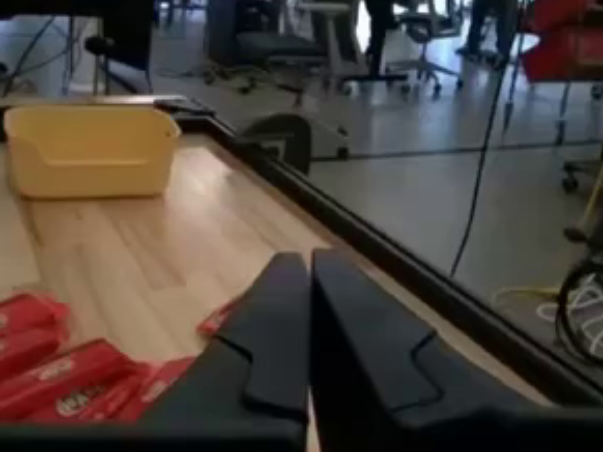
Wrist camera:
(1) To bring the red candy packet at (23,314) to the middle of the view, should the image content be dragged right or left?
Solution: Right.
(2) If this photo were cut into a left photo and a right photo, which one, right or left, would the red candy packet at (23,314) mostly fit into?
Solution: Left.
